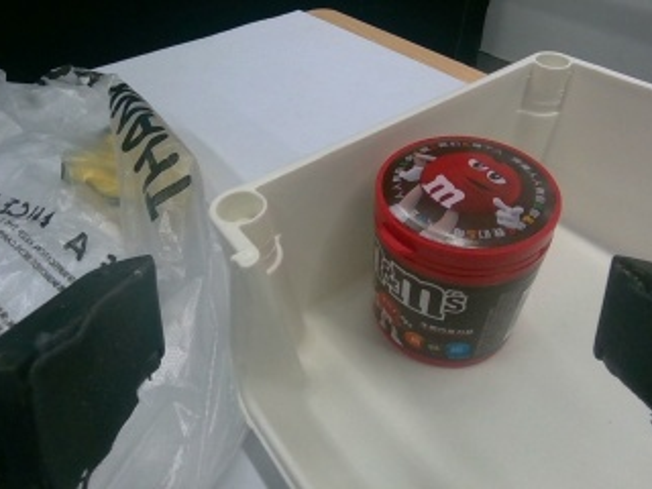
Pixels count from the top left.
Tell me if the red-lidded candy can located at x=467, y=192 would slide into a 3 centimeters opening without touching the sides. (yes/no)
no
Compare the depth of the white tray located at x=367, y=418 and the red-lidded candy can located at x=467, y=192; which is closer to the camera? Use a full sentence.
Looking at the white tray located at x=367, y=418 and the red-lidded candy can located at x=467, y=192, what sits nearer the lens is the red-lidded candy can.
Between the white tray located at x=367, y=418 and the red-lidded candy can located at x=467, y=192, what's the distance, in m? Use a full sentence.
The real-world distance between the white tray located at x=367, y=418 and the red-lidded candy can located at x=467, y=192 is approximately 0.096 meters.
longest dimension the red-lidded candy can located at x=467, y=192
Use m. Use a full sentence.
Physically, the red-lidded candy can located at x=467, y=192 is about 0.091 meters in length.
